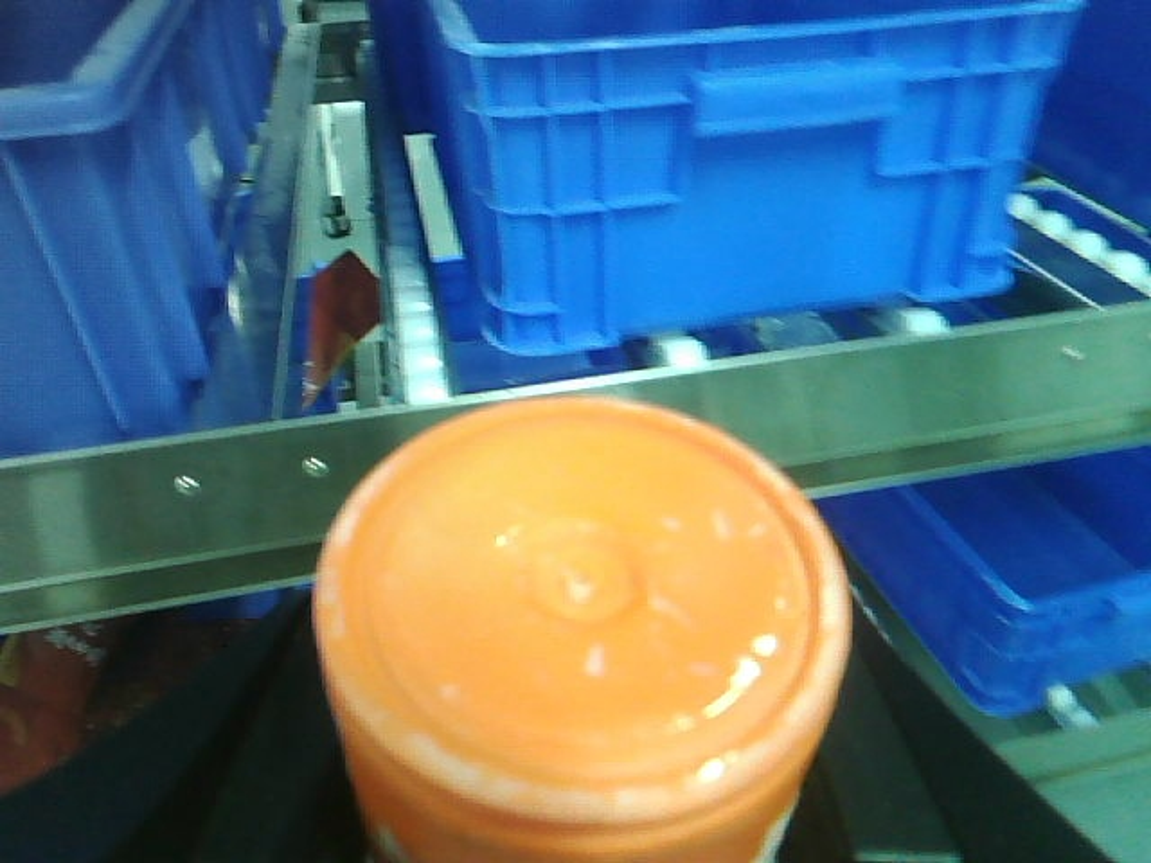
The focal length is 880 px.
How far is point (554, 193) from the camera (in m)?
0.444
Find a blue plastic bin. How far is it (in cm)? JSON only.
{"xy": [133, 99], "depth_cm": 36.0}
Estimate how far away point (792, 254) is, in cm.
49.5
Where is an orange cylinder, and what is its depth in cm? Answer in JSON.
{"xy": [585, 606], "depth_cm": 8.3}
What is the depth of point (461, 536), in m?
0.090
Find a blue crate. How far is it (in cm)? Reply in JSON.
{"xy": [1017, 570], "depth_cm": 92.6}
